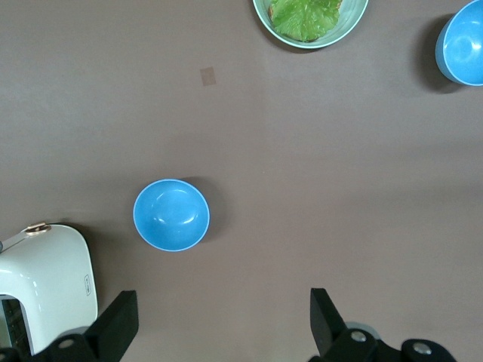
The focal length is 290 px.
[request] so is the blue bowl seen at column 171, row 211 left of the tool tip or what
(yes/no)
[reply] yes
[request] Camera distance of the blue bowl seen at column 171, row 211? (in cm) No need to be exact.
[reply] 56 centimeters
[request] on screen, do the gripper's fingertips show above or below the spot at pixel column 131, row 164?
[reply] below
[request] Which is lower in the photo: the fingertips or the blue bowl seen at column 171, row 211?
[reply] the fingertips
